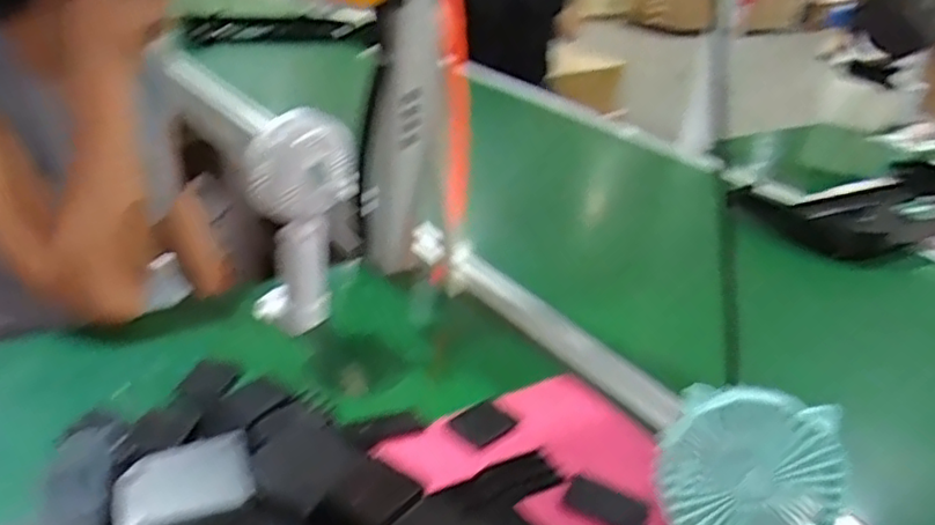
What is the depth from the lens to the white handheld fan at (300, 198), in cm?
63.9
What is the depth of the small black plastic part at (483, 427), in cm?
55.7
